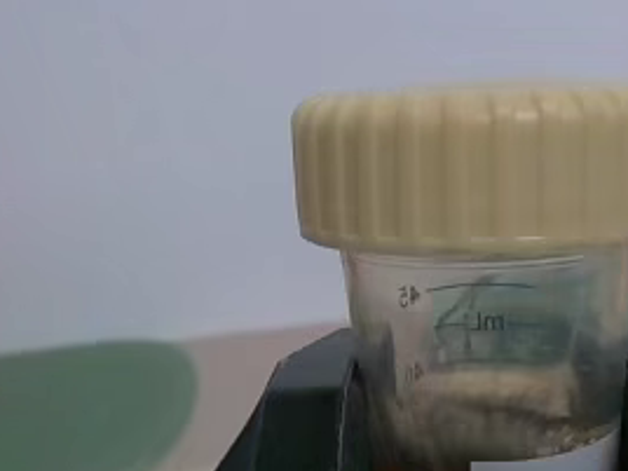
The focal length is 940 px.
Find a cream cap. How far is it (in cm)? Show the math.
Location: (486, 167)
Opposite edges: (486, 85), (486, 254)
Size in pixels = 254 - 85 = 169 px
Real size: about 1.3 cm
Depth = focal length * real size / size in pixels = 940 * 1.3 / 169 = 7.2 cm
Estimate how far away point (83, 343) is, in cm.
57.0
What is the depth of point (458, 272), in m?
0.074
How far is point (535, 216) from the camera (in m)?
0.071
